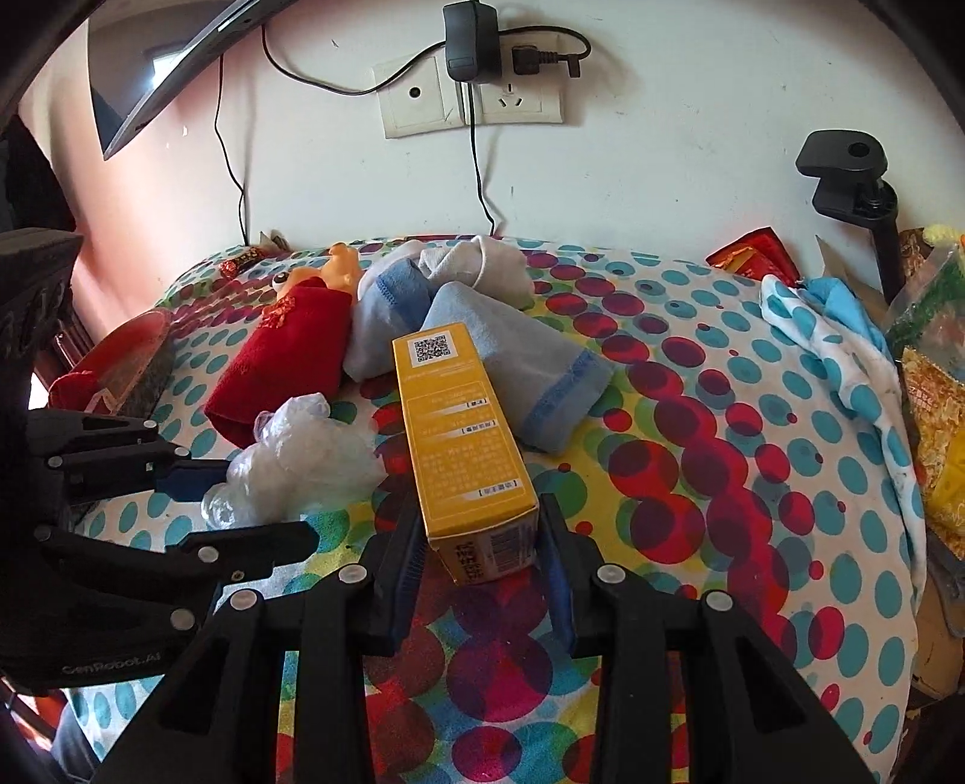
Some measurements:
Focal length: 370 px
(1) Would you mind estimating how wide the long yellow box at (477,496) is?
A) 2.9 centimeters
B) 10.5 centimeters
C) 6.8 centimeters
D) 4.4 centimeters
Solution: A
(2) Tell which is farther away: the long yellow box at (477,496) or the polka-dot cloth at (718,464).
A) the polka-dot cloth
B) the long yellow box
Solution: A
